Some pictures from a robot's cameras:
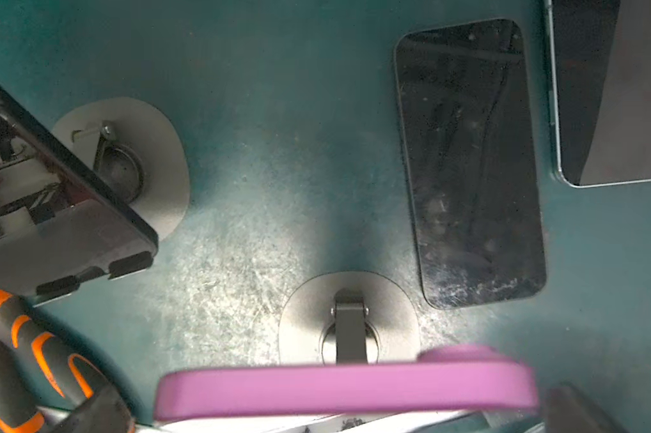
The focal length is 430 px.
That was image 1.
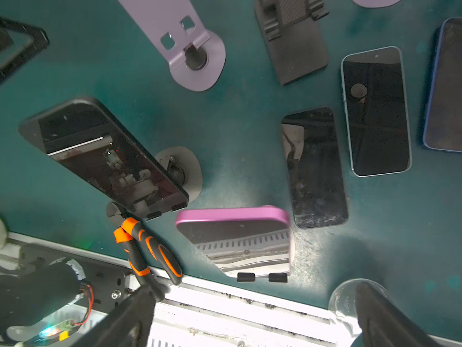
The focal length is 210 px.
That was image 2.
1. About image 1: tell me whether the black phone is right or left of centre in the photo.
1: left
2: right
2
